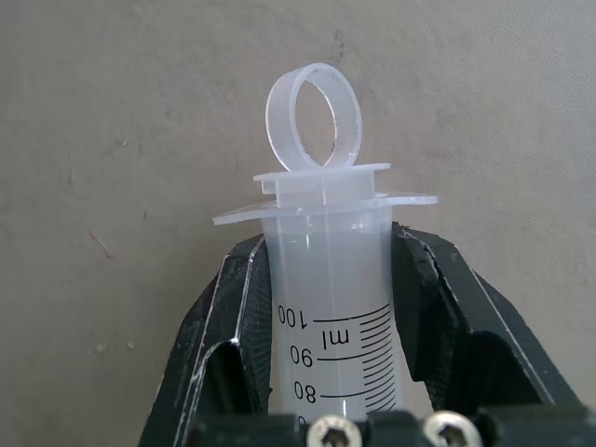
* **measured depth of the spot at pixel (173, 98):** 4 in
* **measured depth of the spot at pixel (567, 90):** 5 in
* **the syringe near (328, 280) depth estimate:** 4 in
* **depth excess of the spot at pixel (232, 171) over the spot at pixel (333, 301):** 1 in
